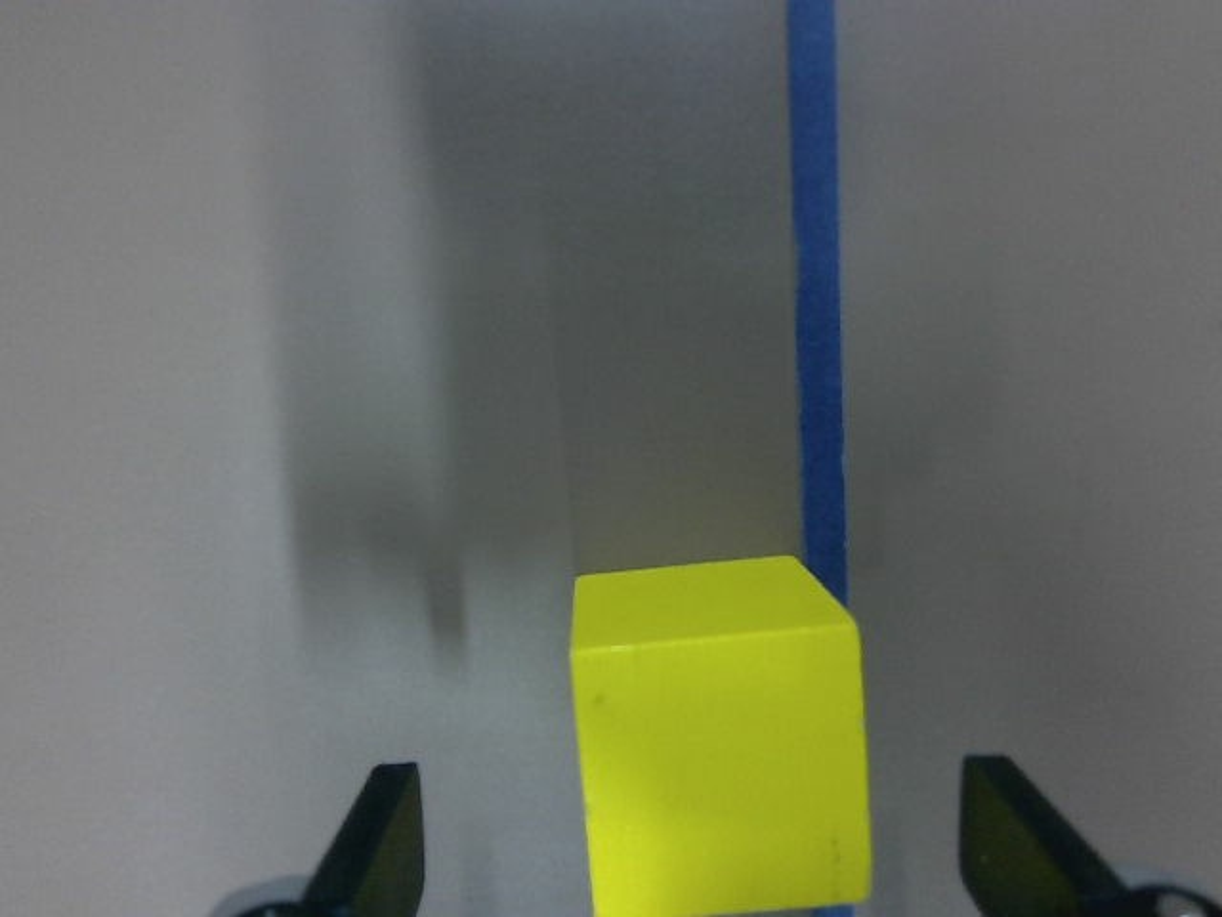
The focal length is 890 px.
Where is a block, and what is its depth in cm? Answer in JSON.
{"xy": [715, 669], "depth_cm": 15.1}
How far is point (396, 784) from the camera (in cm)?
13.7
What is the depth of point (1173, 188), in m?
0.190
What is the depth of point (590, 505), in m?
0.195
